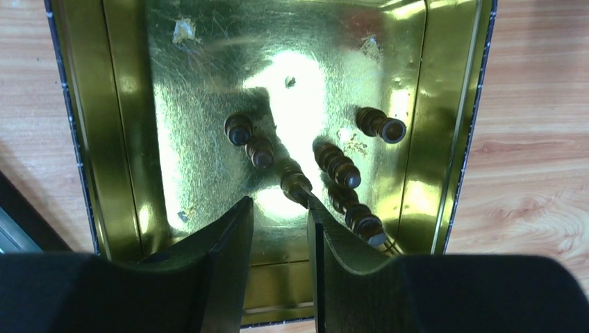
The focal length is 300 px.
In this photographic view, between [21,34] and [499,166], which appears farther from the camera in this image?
[499,166]

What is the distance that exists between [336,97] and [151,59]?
0.333ft

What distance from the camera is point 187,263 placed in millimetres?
67

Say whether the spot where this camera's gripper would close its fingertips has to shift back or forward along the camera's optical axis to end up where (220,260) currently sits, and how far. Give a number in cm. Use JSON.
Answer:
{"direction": "back", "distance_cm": 6.9}

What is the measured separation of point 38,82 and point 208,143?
88 millimetres

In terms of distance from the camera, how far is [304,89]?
0.558 ft

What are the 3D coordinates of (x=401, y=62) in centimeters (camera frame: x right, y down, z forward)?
(6.5, -6.0, 17.4)

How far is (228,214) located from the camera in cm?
11.5

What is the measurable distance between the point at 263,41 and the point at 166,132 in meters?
0.072

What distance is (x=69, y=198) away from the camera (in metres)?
0.169

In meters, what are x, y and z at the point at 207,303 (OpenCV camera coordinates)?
(-0.019, 0.032, 0.068)

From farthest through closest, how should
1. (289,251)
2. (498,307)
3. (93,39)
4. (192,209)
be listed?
(289,251)
(192,209)
(93,39)
(498,307)

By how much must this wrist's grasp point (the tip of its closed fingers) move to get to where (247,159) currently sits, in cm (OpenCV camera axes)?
(-2.0, -2.3, 2.8)

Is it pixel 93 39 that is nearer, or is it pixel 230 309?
pixel 230 309

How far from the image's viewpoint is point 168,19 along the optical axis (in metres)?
0.147

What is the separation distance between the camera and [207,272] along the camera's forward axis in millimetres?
68

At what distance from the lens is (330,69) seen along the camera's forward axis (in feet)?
0.555

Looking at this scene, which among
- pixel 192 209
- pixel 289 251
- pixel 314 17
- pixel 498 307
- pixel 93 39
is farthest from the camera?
pixel 289 251

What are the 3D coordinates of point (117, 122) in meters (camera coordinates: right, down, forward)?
(-0.086, -0.021, 0.147)

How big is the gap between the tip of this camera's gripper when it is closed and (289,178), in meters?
0.033

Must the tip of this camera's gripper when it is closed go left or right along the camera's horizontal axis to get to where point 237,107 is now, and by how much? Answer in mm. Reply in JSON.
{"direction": "left", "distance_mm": 24}

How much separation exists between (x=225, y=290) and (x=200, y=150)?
0.101 meters

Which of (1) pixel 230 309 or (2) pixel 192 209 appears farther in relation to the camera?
(2) pixel 192 209

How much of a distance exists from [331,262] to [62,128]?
0.162 meters

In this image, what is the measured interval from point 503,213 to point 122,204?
263mm

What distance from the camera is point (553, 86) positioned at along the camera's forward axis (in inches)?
8.02

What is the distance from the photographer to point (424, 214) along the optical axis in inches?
7.01
